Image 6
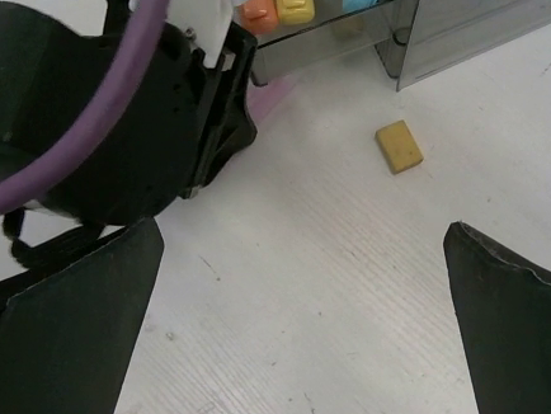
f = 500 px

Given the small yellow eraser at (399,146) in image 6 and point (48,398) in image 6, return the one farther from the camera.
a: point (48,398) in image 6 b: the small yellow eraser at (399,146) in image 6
b
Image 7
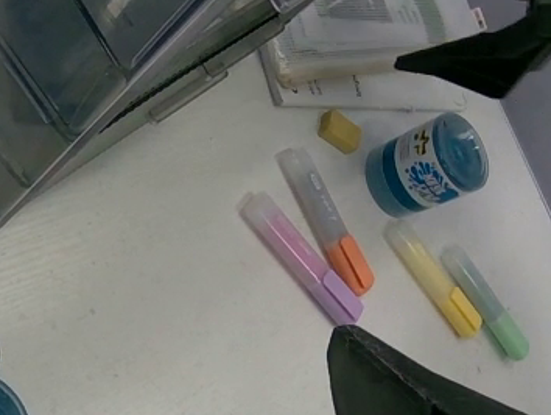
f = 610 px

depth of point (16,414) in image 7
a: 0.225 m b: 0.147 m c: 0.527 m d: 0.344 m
a
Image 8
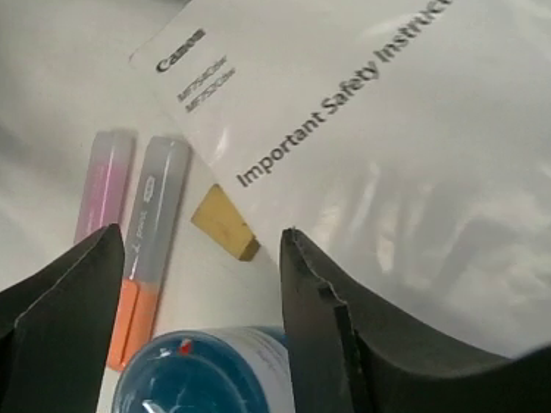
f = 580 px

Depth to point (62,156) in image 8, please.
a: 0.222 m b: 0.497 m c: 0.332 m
c
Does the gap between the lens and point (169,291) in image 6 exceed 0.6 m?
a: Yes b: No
b
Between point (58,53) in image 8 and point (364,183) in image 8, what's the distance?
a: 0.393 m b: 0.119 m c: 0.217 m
c
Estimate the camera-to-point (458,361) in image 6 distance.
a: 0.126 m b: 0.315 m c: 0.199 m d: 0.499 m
b
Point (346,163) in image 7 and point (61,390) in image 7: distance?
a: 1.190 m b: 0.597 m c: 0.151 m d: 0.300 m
d
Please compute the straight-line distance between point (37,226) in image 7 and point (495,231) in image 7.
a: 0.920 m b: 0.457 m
b
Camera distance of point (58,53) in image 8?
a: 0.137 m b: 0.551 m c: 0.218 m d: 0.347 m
d
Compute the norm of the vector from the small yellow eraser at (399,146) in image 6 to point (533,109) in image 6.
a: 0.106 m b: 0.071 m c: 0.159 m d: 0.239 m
a
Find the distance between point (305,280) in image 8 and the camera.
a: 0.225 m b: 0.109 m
b
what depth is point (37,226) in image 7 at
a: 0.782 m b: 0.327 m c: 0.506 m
b
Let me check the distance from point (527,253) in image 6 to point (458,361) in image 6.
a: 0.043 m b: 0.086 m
b
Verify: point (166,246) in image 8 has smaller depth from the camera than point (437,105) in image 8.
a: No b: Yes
a
